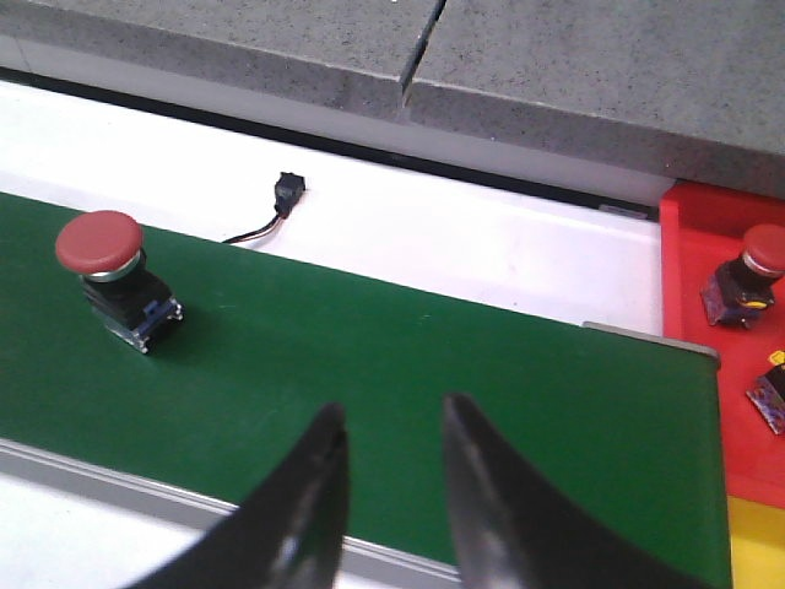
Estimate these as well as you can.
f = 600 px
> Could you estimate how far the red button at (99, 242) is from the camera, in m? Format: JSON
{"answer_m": 0.28}
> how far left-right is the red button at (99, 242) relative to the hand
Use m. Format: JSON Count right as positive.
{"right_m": -0.14}
